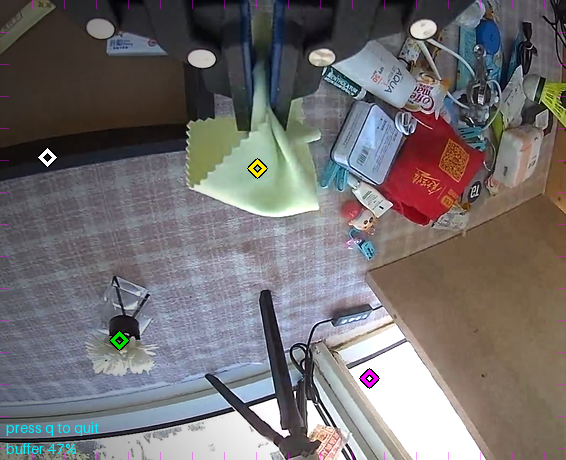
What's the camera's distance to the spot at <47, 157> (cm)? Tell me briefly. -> About 18.9 centimetres.
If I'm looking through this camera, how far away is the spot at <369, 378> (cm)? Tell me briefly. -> 47.6 centimetres from the camera.
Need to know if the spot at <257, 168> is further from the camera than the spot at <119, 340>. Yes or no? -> no
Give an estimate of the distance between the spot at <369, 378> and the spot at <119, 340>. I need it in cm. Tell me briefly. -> I get 38.2 centimetres.
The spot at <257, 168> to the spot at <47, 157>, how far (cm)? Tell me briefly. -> roughly 17.6 centimetres
